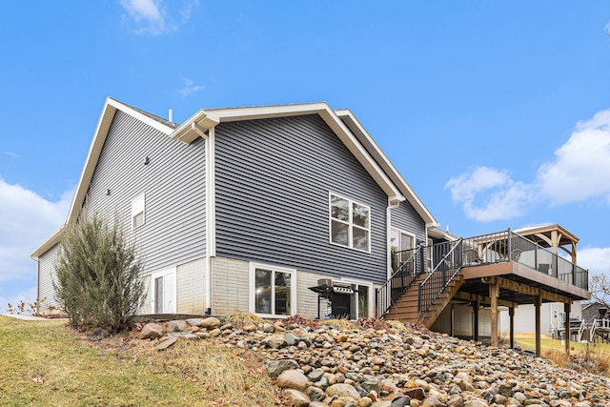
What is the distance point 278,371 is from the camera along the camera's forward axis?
815cm

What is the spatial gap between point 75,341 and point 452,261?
1113cm

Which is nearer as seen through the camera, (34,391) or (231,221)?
(34,391)

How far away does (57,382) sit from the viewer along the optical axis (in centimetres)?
714

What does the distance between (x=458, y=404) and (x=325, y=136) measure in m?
9.64

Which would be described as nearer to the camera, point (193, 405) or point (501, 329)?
point (193, 405)

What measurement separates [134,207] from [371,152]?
7979 mm

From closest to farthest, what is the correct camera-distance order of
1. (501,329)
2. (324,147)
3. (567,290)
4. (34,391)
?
(34,391) → (324,147) → (567,290) → (501,329)

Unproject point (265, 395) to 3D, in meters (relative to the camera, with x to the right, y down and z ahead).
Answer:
(-0.55, 2.67, 7.52)

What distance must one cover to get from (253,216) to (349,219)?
13.4ft

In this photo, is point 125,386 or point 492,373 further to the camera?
point 492,373

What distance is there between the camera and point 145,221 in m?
15.5

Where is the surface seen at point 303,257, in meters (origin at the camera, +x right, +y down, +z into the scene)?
(-0.04, 1.46, 14.44)

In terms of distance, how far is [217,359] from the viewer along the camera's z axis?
27.0 ft

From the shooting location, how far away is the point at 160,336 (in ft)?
30.8

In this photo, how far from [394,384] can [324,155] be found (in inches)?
340

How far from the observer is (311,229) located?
585 inches

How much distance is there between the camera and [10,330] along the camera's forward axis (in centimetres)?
1014

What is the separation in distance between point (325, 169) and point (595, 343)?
60.5 feet

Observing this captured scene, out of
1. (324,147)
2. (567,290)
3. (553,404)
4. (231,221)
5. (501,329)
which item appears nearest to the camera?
(553,404)

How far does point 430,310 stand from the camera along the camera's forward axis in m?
15.5

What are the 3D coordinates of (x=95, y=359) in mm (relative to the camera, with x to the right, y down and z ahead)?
(-3207, 2396, 8258)

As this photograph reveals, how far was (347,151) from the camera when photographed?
663 inches
